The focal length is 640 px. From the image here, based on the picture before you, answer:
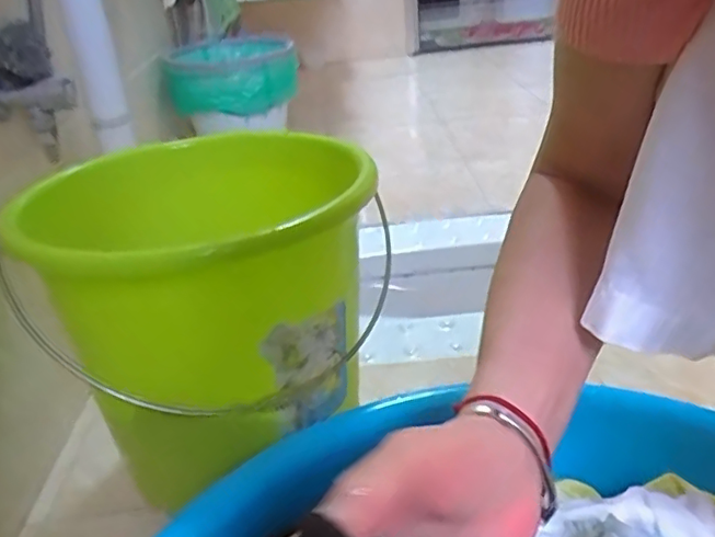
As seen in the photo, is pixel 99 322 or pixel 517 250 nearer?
pixel 517 250

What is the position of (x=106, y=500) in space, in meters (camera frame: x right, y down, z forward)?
(-0.249, 0.230, 0.639)

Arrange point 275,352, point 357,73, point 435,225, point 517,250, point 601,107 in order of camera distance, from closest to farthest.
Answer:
1. point 601,107
2. point 517,250
3. point 275,352
4. point 435,225
5. point 357,73

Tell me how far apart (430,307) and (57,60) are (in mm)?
672

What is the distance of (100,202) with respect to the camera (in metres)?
0.657

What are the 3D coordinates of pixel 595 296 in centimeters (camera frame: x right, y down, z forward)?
(11.9, 1.4, 32.2)

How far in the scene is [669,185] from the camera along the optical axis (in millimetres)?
294

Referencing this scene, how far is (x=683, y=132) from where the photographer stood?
0.936 feet

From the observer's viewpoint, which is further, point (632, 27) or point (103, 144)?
point (103, 144)

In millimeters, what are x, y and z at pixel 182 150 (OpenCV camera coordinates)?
(-204, -137, 750)

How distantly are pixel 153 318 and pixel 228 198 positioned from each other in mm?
410

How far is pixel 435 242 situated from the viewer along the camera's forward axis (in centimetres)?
114.5

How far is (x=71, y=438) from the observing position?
73.3 centimetres

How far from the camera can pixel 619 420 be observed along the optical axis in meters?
0.448

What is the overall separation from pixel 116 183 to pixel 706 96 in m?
0.558

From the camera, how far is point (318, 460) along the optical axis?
1.444 ft

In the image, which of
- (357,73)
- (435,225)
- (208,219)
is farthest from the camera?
(357,73)

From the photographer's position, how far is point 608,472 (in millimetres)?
440

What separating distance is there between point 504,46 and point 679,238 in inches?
98.38

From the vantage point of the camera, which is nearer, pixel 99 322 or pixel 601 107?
pixel 601 107

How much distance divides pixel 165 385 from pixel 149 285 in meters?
0.152

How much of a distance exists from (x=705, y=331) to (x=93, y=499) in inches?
22.63

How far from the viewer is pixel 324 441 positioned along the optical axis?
44.8cm
